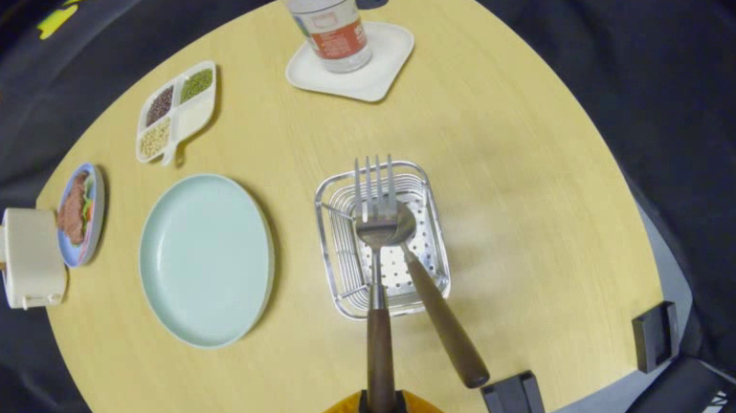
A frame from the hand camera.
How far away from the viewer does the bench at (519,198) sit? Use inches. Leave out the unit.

10.3

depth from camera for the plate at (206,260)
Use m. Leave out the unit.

0.306

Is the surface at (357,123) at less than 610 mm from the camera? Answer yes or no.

yes

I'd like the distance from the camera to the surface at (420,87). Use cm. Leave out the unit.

31.5

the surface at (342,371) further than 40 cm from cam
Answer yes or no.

no

